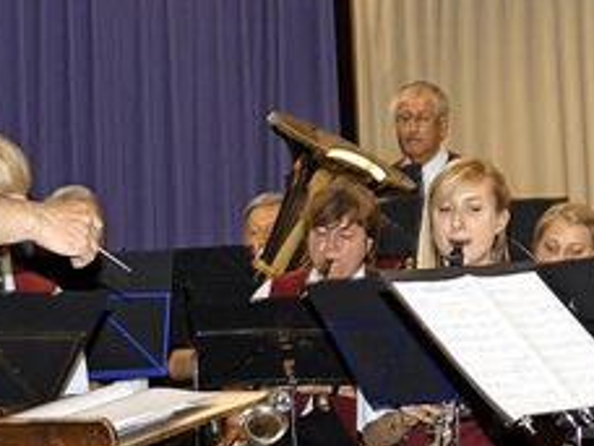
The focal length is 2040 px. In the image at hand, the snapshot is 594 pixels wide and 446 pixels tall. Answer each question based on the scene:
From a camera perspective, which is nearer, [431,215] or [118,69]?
[431,215]

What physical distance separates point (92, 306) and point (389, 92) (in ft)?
22.4

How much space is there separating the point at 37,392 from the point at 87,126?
5768 millimetres

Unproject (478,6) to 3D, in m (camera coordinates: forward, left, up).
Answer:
(11.22, -1.00, 1.20)

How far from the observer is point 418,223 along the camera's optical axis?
741 centimetres

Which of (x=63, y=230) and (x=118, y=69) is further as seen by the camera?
(x=118, y=69)

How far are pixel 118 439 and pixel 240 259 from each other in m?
3.24

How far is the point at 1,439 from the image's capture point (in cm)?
442

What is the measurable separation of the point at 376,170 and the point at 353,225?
46.8 inches

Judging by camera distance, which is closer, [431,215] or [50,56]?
[431,215]

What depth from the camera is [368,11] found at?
11687 mm

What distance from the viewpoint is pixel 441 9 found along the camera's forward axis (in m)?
11.4

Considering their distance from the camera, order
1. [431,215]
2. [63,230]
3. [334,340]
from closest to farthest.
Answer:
[63,230], [334,340], [431,215]

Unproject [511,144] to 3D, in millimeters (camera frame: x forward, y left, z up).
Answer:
(11081, -1170, 428)

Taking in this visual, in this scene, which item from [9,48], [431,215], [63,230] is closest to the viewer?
[63,230]

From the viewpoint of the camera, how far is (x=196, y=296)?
6.84 meters

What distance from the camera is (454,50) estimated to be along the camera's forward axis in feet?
37.2

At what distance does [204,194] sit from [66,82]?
1.01m

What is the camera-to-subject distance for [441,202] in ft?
20.6

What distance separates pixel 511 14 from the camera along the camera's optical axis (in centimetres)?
1106

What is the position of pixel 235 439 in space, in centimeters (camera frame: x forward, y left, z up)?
(659, 20, -69)

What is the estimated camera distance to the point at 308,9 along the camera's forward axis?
1152 cm

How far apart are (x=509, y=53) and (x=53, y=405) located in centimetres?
670
